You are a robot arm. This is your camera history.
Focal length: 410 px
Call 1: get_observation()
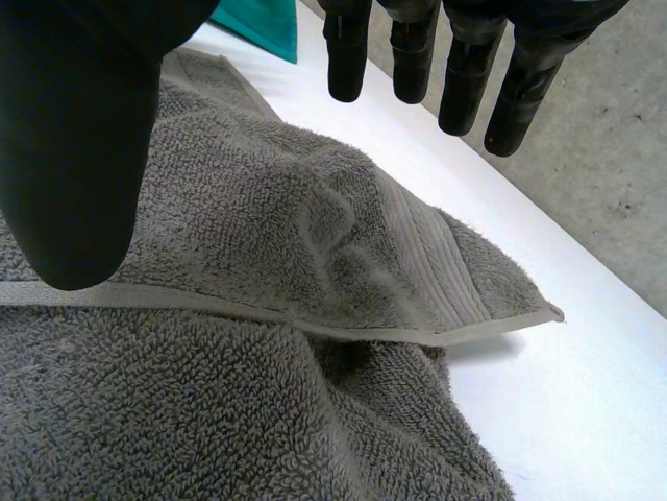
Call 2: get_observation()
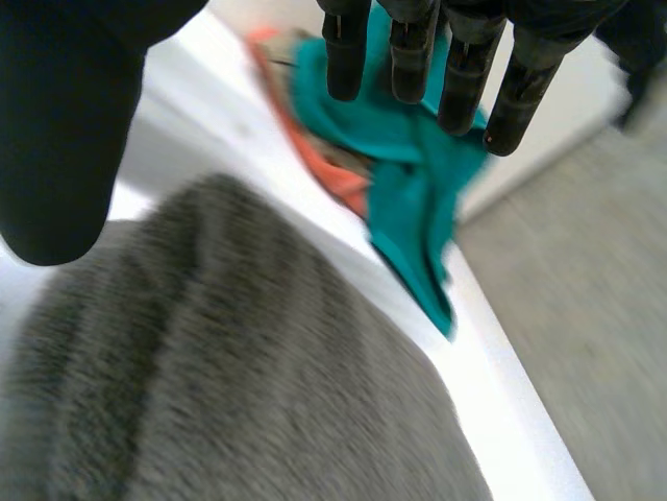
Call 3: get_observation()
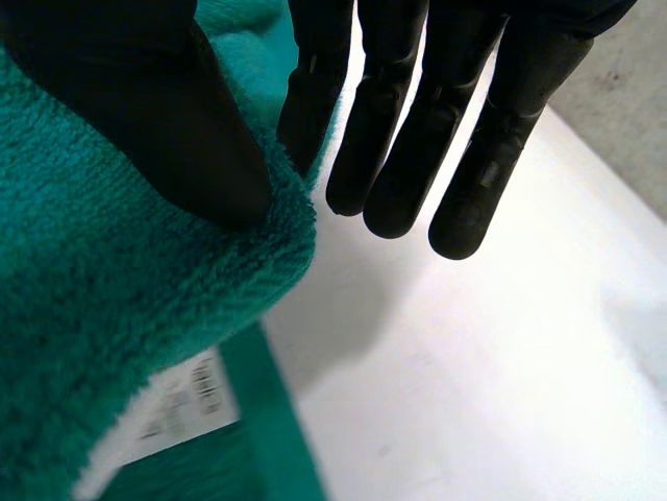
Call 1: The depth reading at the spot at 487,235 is 43.2cm.
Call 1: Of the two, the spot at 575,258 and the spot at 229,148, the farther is the spot at 575,258.
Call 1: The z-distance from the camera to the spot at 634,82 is 52.9cm.
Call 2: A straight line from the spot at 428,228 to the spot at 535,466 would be 27.7cm long.
